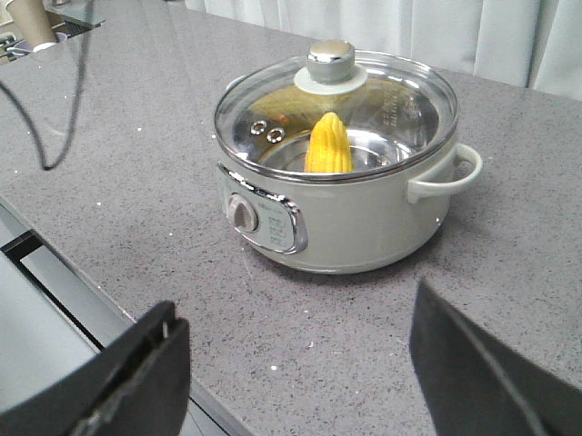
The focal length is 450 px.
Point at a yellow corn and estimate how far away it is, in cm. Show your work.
Location: (328, 146)
Opposite edges: (309, 142), (349, 142)
Size in the image = 349 - 309 = 40 px
Actual size ~ 4.3 cm
Depth = focal length * actual size / size in the image = 450 * 4.3 / 40 = 48.4 cm
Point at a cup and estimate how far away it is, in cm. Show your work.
Location: (32, 23)
Opposite edges: (17, 28), (47, 17)
Size in the image = sqrt((47 - 17)**2 + (28 - 17)**2) = 32 px
Actual size ~ 7.7 cm
Depth = focal length * actual size / size in the image = 450 * 7.7 / 32 = 108.3 cm
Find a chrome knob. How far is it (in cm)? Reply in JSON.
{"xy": [330, 55], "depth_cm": 40.3}
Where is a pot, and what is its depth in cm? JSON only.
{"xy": [336, 218], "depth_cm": 38.2}
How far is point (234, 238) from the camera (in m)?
0.518
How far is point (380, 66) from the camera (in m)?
0.509
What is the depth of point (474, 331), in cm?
9.1
